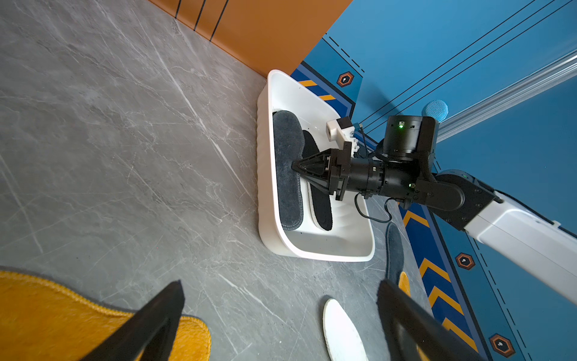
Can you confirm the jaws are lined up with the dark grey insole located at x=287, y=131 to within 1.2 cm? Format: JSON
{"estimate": false}
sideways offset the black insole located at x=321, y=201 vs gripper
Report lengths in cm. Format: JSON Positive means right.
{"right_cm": 8.4}
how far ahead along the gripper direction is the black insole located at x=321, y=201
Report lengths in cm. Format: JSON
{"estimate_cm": 30.0}
